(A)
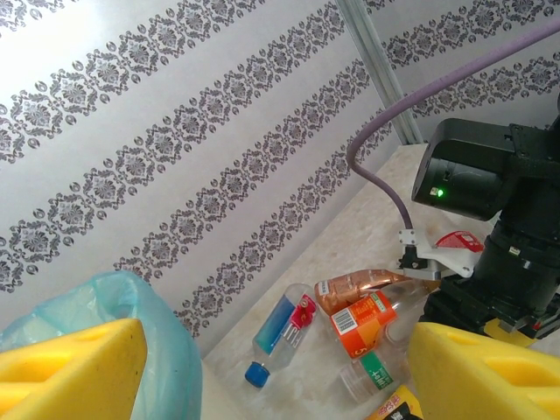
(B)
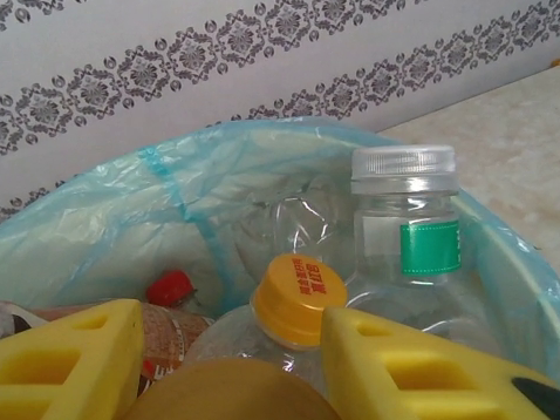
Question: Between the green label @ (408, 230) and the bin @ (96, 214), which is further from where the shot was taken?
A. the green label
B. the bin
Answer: B.

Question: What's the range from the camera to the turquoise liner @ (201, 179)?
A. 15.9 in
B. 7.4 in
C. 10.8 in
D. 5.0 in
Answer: C.

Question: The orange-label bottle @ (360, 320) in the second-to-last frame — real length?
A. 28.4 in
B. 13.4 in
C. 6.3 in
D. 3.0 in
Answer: D.

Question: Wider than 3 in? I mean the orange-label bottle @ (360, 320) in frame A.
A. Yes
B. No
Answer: B.

